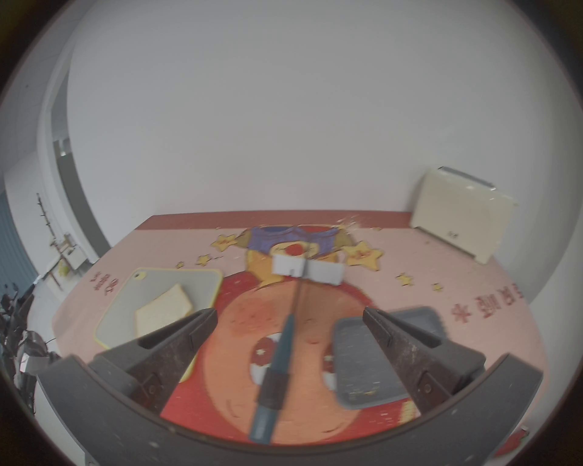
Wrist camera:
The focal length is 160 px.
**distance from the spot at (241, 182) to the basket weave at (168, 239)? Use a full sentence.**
I can't tell, because I don't see any basket weave.

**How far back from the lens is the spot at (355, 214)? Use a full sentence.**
The depth of the spot at (355, 214) is 42.1 cm.

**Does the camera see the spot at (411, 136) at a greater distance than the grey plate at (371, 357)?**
yes

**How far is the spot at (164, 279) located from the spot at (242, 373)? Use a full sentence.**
Between the spot at (164, 279) and the spot at (242, 373), the distance is 24.2 cm.

